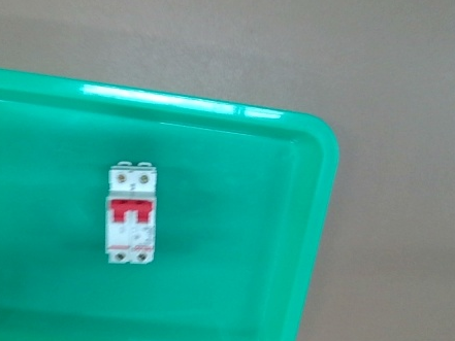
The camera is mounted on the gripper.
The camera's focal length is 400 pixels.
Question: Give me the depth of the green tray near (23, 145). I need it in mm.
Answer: 337 mm.

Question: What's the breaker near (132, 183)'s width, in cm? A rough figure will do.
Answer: 3 cm or so.

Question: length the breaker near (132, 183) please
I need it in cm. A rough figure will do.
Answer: around 8 cm

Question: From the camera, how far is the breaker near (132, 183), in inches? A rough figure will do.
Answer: 12 in, roughly.

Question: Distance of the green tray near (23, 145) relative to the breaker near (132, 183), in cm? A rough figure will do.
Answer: I'd say 11 cm.

